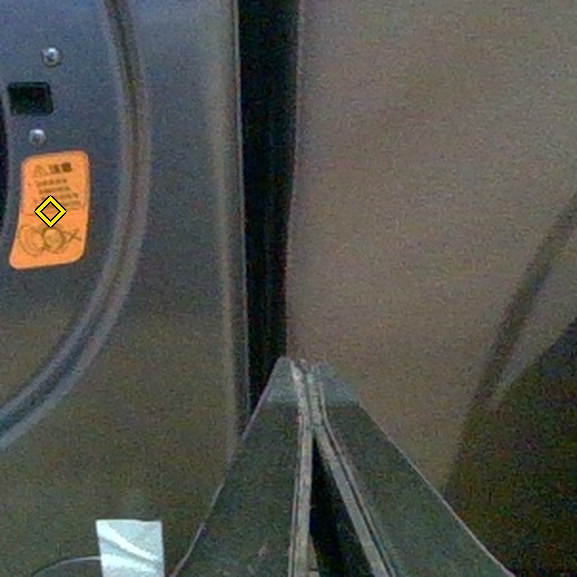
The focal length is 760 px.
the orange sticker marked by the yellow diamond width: 3 centimeters.
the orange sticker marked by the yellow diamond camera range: 36 centimeters.
